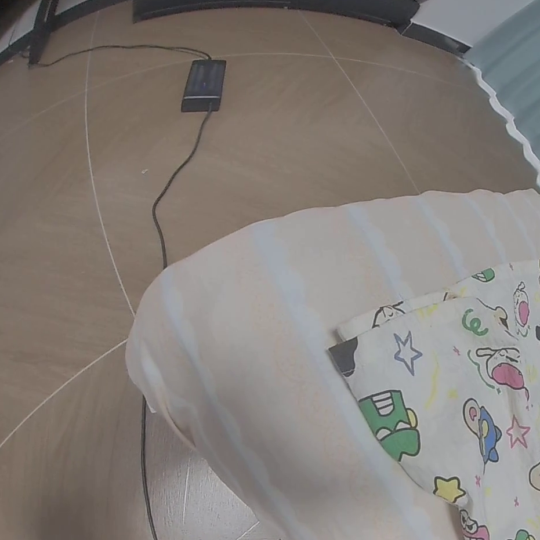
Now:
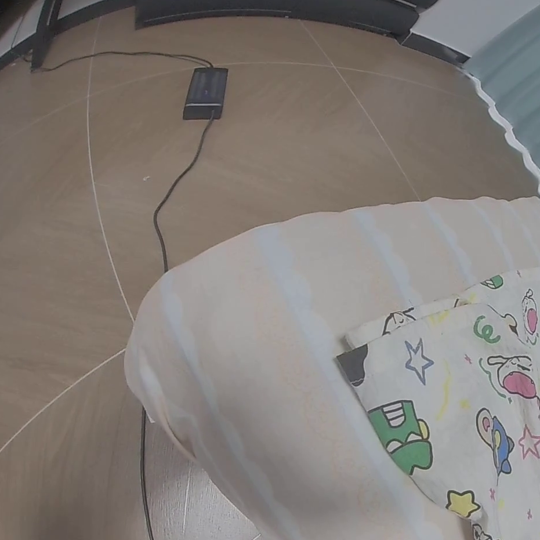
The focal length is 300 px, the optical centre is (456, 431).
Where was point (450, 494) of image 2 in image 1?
[437, 480]
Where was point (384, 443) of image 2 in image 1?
[373, 431]
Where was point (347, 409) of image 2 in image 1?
[339, 398]
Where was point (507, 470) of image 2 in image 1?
[494, 458]
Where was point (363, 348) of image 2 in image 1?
[353, 340]
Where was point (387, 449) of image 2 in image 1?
[377, 436]
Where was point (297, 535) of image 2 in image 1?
[292, 519]
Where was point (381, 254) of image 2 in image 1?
[373, 249]
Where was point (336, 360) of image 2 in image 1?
[328, 352]
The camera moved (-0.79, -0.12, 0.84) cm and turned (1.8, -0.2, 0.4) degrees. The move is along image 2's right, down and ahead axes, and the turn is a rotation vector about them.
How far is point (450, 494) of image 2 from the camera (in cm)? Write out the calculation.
In image 1: (437, 480)
Lens distortion: small
Without the rotation = (437, 480) rotated by (-1.8, 0.2, -0.4) degrees = (438, 490)
Parallax in x = 438 - 450 = -12 px
Pixels from centre = 438 - 456 = -18 px
Depth = (focal length * move right - pixels from centre * move ahead) / parallax = (300 * (-0.79) - (-18) * 0.84) / (-12) = (-237 - (-15.12)) / (-12) = -221.88 / (-12) = 18.5 cm
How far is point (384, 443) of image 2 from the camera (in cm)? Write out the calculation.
In image 1: (373, 431)
Lens distortion: small
Without the rotation = (373, 431) rotated by (-1.8, 0.2, -0.4) degrees = (374, 441)
Parallax in x = 374 - 384 = -10 px
Pixels from centre = 374 - 456 = -82 px
Depth = (focal length * move right - pixels from centre * move ahead) / parallax = (300 * (-0.79) - (-82) * 0.84) / (-10) = (-237 - (-68.88)) / (-10) = -168.12 / (-10) = 16.8 cm
